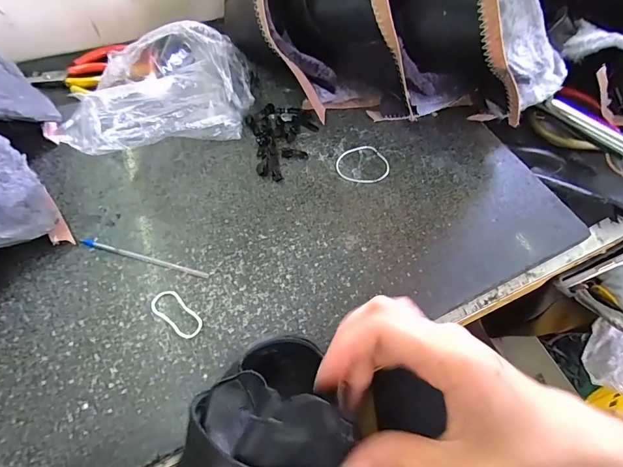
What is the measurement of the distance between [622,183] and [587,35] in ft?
0.689

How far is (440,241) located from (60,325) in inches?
13.07

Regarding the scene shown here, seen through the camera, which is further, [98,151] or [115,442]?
[98,151]

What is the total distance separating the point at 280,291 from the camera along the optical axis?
1.049 feet

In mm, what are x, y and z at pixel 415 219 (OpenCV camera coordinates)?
(104, -14, 357)

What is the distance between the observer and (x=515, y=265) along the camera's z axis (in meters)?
0.328

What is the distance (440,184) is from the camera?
0.380 m

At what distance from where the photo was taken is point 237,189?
38.0cm

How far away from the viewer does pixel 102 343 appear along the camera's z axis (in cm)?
30.1

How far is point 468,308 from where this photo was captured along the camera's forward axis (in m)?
0.329

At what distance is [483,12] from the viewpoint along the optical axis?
12.28 inches

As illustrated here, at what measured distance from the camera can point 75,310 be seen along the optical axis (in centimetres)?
31.6

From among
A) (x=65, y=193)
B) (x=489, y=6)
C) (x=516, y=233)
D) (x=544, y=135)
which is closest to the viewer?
(x=489, y=6)

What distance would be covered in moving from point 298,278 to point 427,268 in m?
0.118

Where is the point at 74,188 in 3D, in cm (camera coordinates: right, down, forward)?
(-23.6, -4.5, 38.6)

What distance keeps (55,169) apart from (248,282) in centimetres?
24.7

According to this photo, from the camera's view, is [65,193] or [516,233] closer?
[516,233]

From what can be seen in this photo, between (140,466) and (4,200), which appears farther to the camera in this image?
(4,200)

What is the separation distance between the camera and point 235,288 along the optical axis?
1.056 ft

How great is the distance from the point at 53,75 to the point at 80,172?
0.206 m

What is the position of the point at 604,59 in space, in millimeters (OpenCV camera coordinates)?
(352, -209, 418)

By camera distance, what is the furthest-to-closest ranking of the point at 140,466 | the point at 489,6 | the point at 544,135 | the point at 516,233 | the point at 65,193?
the point at 544,135 → the point at 65,193 → the point at 516,233 → the point at 489,6 → the point at 140,466

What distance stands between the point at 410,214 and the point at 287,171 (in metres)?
0.135
